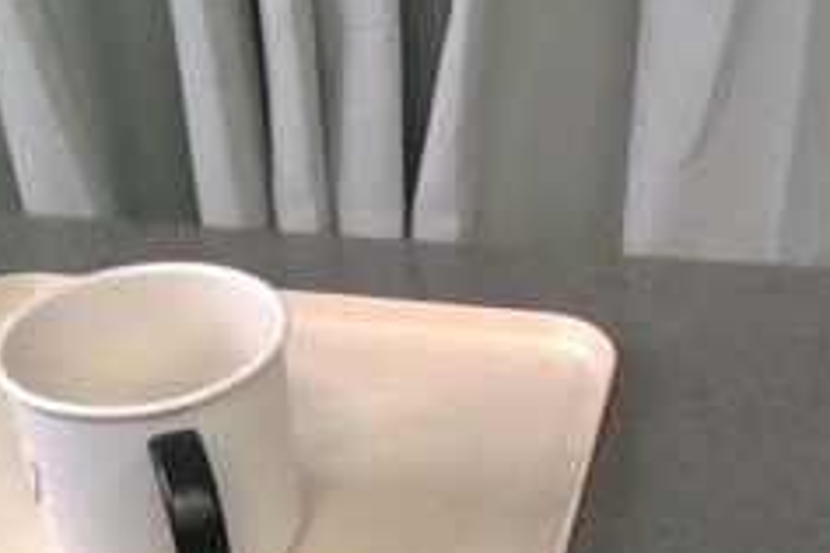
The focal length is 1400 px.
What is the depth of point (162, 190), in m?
0.742
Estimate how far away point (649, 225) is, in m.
0.677
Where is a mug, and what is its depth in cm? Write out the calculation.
Position in the image: (162, 411)
Edges: (26, 457), (292, 434)
Size in the image = √((292 − 26)² + (457 − 434)²) = 267 px
True size ≈ 8.2 cm
Distance = focal length × true size / size in the image = 1400 × 8.2 / 267 = 43.0 cm
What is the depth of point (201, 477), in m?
0.411
